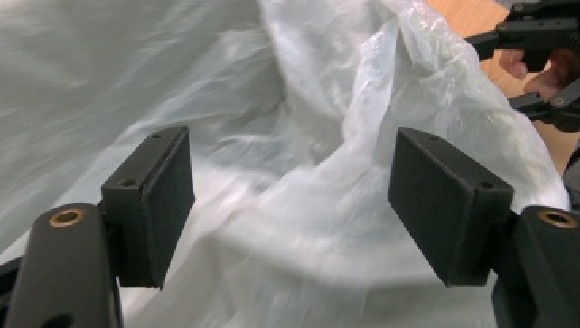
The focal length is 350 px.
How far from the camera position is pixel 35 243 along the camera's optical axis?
2.42 inches

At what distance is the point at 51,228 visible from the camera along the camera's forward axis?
0.065 m

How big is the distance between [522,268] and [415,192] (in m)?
0.033

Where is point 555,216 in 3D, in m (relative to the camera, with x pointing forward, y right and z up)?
(0.074, 0.055, -0.011)

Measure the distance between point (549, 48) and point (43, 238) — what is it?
0.312 metres

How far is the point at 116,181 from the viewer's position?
0.073 meters

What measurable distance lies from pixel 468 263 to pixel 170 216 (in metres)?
0.074

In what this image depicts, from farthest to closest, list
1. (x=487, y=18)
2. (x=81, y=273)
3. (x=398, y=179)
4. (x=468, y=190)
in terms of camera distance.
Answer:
(x=487, y=18)
(x=398, y=179)
(x=468, y=190)
(x=81, y=273)

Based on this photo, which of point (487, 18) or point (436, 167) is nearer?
point (436, 167)

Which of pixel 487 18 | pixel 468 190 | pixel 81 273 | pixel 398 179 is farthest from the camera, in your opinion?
pixel 487 18

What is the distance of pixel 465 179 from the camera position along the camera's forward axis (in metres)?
0.079

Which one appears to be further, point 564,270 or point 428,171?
point 428,171

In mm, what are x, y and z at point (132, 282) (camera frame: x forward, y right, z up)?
(78, -37, -28)

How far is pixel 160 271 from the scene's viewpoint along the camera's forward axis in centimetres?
8.2

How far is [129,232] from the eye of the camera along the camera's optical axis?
0.074 meters

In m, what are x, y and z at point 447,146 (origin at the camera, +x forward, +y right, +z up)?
(0.096, 0.043, 0.005)

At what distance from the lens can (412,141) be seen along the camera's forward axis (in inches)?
3.93

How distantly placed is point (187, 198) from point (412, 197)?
6.7 centimetres

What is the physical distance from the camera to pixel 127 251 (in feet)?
0.246

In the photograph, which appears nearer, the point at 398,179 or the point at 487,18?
the point at 398,179

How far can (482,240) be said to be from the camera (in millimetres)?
79
